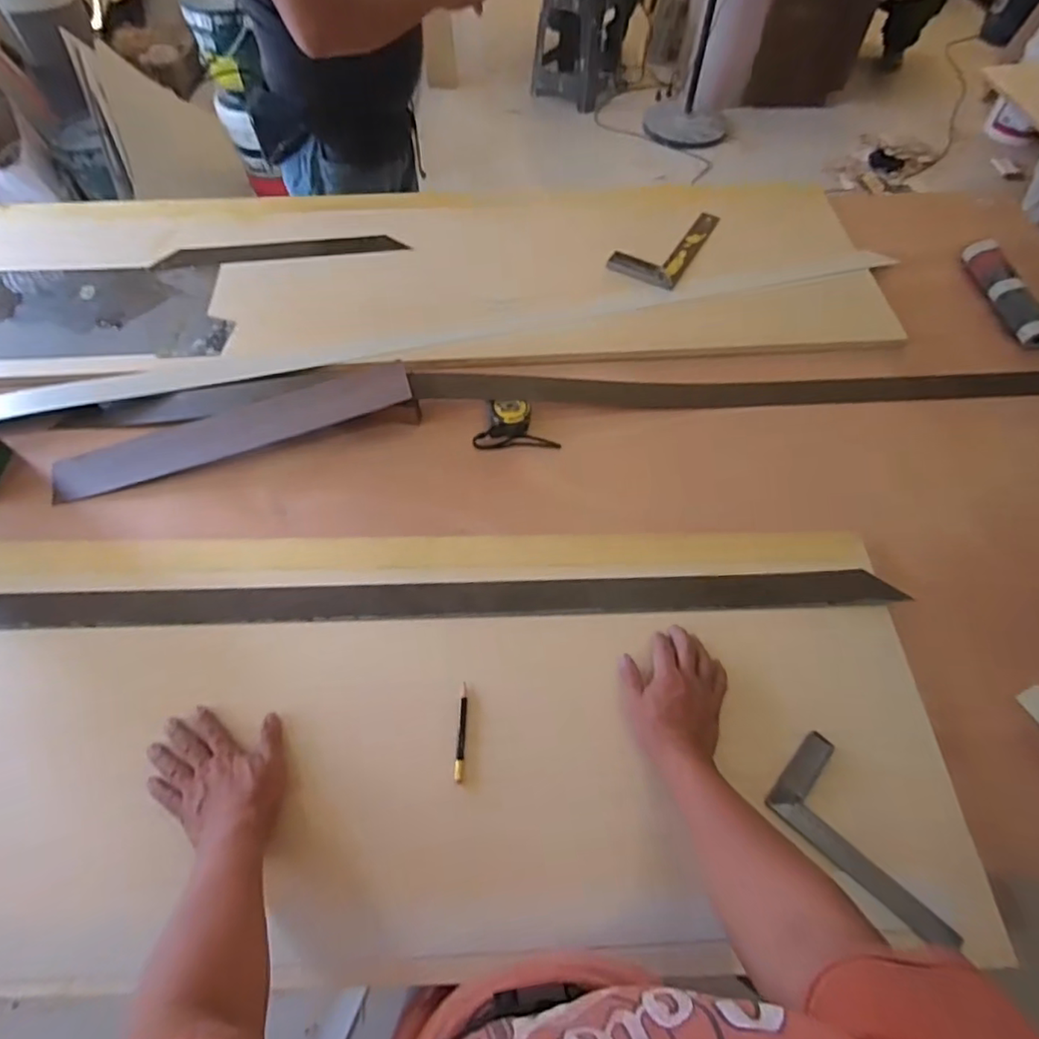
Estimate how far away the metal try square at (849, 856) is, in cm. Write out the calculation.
Edge pixels: (786, 765), (962, 942)
Physical span across the line of sight ≈ 25.1 cm
Apparent span = √((962 − 786)² + (942 − 765)²) = 250 px
Focal length ≈ 590 px
Depth = focal length × physical span / apparent span = 590 × 25.1 / 250 = 59.2 cm
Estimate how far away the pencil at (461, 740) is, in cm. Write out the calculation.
Edge pixels: (464, 684), (458, 783)
Physical span across the line of sight ≈ 10.9 cm
Apparent span = √((464 − 458)² + (783 − 684)²) = 99 px
Depth = focal length × physical span / apparent span = 590 × 10.9 / 99 = 65.0 cm
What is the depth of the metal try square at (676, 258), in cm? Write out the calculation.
Edge pixels: (606, 267), (719, 218)
Physical span across the line of sight ≈ 22.9 cm
Apparent span = √((719 − 606)² + (267 − 218)²) = 123 px
Depth = focal length × physical span / apparent span = 590 × 22.9 / 123 = 109.8 cm
